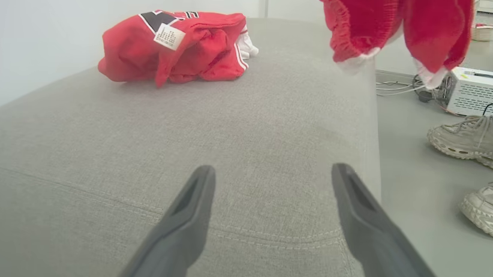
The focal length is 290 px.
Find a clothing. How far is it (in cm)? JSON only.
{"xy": [151, 52], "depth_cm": 37.2}
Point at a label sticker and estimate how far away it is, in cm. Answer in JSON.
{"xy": [170, 35], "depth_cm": 36.8}
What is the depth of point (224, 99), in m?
0.404
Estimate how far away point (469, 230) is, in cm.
70.4
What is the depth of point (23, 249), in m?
0.313
